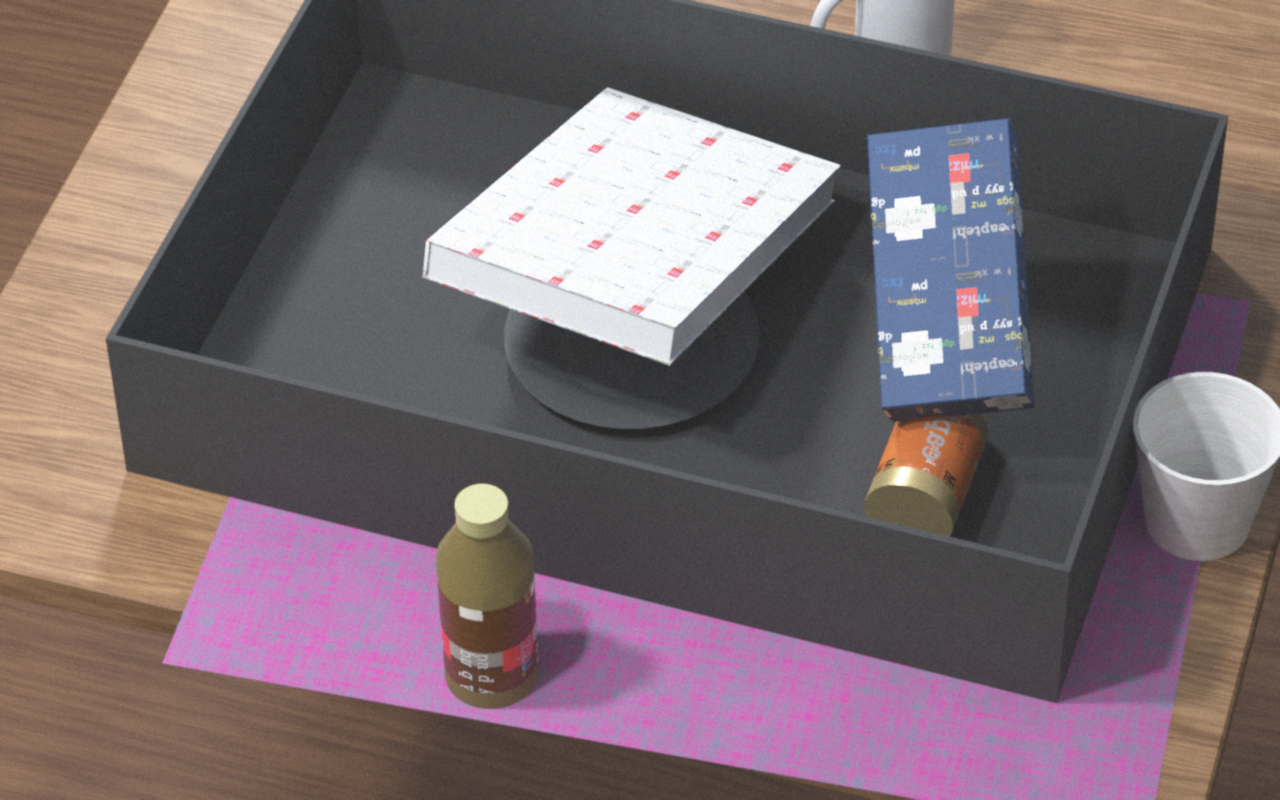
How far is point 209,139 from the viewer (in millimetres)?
2755

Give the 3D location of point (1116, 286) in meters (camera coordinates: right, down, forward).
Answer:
(0.309, -0.074, 2.645)

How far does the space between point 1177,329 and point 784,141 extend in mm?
309

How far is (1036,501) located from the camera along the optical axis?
2.519 meters

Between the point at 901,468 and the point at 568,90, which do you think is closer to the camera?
the point at 901,468

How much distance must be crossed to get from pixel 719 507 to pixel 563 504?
103 millimetres

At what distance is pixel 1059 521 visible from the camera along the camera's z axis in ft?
8.227

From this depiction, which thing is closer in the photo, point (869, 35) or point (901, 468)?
point (901, 468)

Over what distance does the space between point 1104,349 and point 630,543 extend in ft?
1.201

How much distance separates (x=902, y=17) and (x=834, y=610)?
47.8cm

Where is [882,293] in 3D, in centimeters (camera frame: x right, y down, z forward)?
(14.8, -6.5, 249.0)

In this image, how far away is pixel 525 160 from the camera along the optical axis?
2595 millimetres

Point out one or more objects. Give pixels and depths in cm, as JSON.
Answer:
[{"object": "bottle", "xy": [927, 472], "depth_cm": 246.3}]

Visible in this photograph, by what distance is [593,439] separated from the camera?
255.9cm

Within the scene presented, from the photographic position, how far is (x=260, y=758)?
3.370 m

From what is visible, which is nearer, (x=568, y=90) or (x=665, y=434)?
(x=665, y=434)

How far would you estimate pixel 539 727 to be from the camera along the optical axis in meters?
2.407

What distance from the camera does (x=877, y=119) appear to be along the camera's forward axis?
268.0cm
